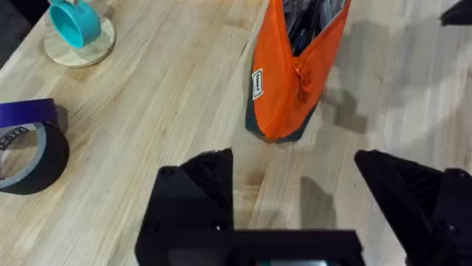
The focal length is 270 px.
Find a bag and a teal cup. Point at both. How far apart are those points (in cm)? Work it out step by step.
Bag: at (305, 63), depth ≈ 30.1 cm
Teal cup: at (74, 18), depth ≈ 31.8 cm
Gap across the image ≈ 27.5 cm
Depth gap = 31.8 − 30.1 = 1.7 cm
Straight-line distance = √(gap across the image² + depth gap²) = √(27.5² + 1.7²) = 27.6 cm
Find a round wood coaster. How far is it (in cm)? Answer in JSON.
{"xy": [74, 58], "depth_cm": 38.7}
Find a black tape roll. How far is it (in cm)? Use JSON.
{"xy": [41, 172], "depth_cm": 30.7}
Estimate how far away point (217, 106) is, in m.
0.377
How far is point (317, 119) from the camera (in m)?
0.375
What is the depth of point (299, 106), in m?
0.316
